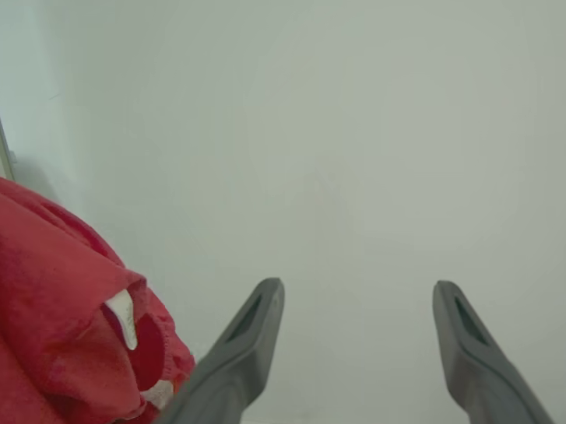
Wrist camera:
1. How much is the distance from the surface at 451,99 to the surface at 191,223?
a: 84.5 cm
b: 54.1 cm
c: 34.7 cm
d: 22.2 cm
b
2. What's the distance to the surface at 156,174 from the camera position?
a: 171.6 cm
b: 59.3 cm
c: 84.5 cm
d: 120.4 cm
c
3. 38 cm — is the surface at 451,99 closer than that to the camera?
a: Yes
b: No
b
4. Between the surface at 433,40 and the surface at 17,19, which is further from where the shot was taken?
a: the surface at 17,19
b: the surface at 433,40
a
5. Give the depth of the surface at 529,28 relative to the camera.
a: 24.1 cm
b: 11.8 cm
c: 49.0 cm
c
